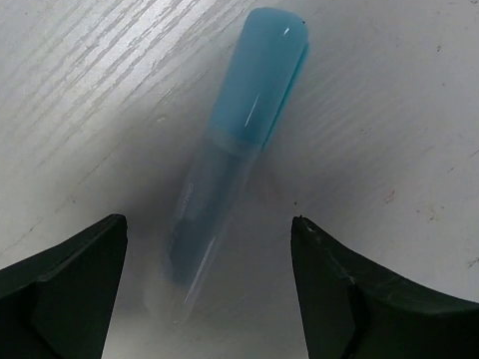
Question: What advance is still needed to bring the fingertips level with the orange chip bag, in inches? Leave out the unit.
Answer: Not in frame

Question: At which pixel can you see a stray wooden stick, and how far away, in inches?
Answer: Not found

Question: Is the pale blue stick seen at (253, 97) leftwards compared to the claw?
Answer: Nope

